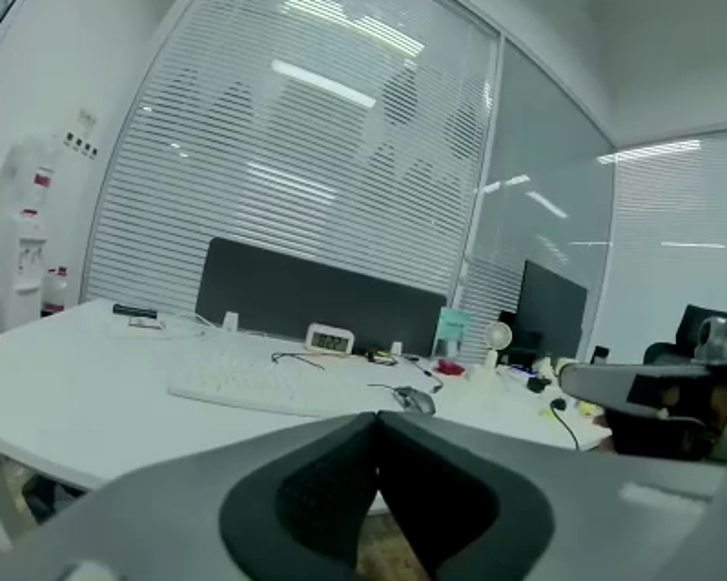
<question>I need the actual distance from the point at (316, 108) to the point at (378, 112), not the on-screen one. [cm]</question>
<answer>~23 cm</answer>
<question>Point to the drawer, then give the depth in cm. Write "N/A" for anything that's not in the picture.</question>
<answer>N/A</answer>
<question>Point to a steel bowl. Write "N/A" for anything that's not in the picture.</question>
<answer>N/A</answer>
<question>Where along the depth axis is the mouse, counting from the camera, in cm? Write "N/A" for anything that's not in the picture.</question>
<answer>~54 cm</answer>
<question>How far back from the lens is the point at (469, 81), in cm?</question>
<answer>~100 cm</answer>
